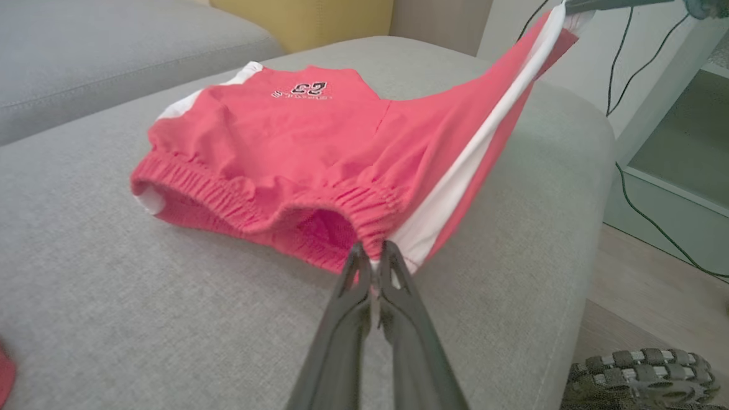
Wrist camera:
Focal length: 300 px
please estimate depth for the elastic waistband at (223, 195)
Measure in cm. 17.2 cm
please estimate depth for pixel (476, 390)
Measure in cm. 15.7 cm
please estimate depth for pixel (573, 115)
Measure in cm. 43.1 cm
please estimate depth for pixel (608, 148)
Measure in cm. 39.2 cm
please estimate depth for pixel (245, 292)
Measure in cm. 17.1 cm
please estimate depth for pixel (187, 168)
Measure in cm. 17.9 cm
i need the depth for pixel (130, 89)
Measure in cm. 49.6 cm
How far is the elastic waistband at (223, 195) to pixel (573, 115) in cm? 47.6 cm
